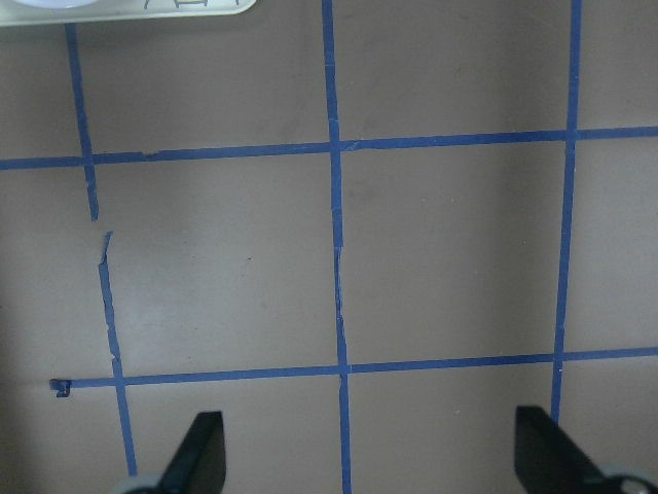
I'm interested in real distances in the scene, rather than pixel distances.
What distance is there between the spot at (73, 245) and the spot at (284, 33)? Reply in plain English.
Answer: The direct distance between the spot at (73, 245) and the spot at (284, 33) works out to 29.9 cm.
What distance separates the spot at (407, 29) from the camera? Reply in plain English.
Answer: The distance from the camera to the spot at (407, 29) comes out to 45.6 cm.
Estimate how far the spot at (34, 171) lies from the spot at (407, 29) in the physical scene. Reply in plain English.
Answer: The spot at (407, 29) and the spot at (34, 171) are 39.0 cm apart.
How distant is the spot at (462, 215) from the spot at (305, 456)? Reply in plain English.
Answer: The distance of the spot at (305, 456) from the spot at (462, 215) is about 32.1 cm.
What's the z-distance of the spot at (305, 456) from the camera? Reply in plain English.
Answer: The estimated depth of the spot at (305, 456) from the camera is 54.5 cm.
Estimate depth: the spot at (34, 171). Reply in plain English.
Answer: Relative to the camera, the spot at (34, 171) sits at a depth of 47.2 cm.
i need the depth for the spot at (462, 215)
Reply in plain English.
Answer: The camera is separated from the spot at (462, 215) by 49.3 cm.
